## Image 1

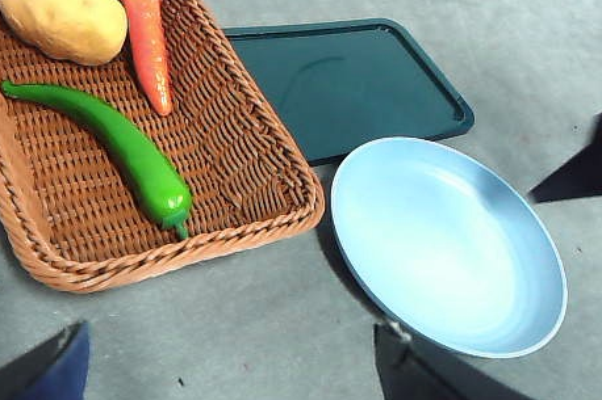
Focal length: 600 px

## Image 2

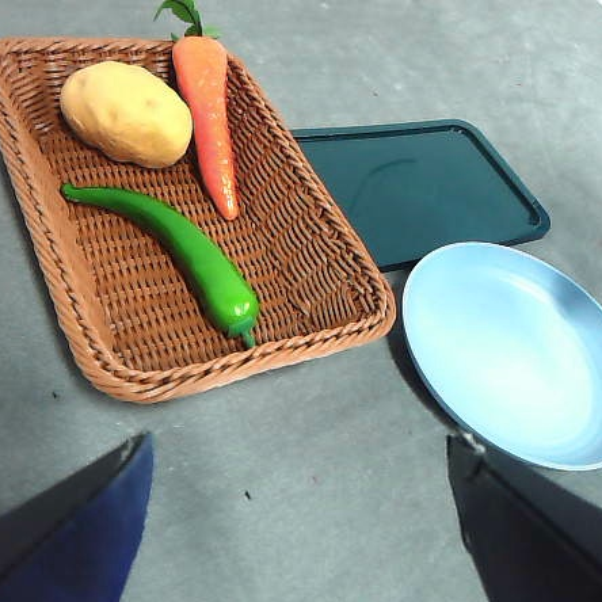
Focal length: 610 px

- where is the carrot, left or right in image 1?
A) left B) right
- A
